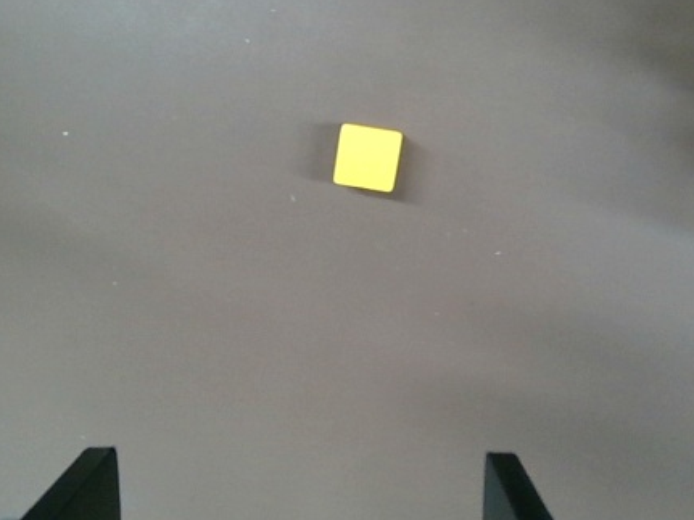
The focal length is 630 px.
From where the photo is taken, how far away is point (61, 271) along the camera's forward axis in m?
0.603

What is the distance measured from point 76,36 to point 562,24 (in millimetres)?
425

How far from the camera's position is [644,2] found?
0.503 m

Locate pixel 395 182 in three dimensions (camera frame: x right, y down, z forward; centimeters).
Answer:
(4.3, -6.9, 55.7)

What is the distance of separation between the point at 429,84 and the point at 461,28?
0.053m

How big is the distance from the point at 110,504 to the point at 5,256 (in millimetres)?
534

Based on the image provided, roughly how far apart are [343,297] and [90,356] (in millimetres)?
262

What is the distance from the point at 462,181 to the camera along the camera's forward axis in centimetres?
55.1

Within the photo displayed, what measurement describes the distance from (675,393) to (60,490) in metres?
0.583

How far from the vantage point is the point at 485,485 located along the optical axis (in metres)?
0.156

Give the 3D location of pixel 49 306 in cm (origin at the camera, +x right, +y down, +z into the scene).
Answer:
(-29.3, 4.6, 61.3)

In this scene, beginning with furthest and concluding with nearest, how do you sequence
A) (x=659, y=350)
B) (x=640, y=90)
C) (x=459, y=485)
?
1. (x=459, y=485)
2. (x=659, y=350)
3. (x=640, y=90)

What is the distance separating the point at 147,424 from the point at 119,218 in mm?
211

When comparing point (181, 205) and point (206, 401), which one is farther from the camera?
point (206, 401)

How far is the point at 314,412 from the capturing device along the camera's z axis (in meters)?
0.614

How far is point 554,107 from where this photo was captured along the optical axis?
52.9 centimetres

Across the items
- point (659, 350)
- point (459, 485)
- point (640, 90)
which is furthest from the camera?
point (459, 485)

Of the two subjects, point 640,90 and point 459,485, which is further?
point 459,485

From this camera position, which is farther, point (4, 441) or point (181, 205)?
point (4, 441)

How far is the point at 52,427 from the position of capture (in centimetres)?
64.4

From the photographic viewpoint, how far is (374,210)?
564mm

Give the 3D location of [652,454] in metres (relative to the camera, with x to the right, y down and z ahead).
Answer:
(0.291, 0.185, 0.593)

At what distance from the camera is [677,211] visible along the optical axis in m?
0.540
